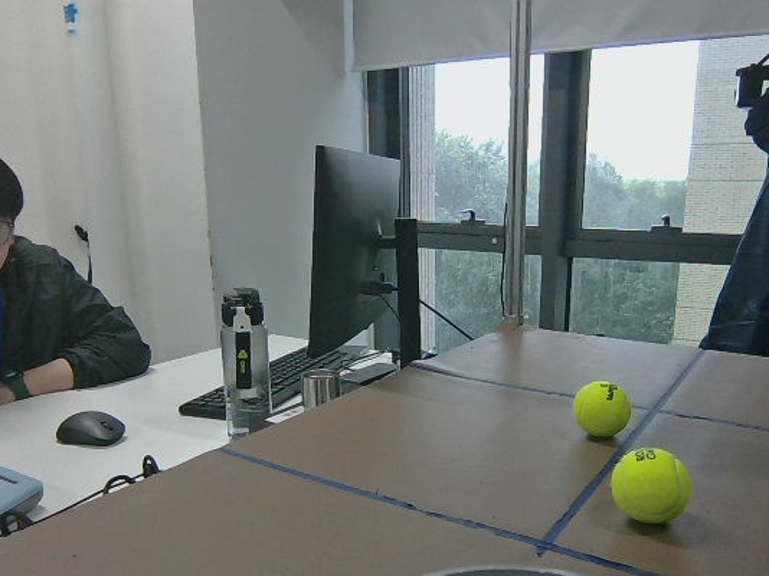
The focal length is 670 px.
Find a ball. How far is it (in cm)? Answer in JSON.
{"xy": [650, 483], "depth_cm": 57.9}
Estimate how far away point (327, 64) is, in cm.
272.3
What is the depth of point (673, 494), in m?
0.579
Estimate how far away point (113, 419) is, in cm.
106.5
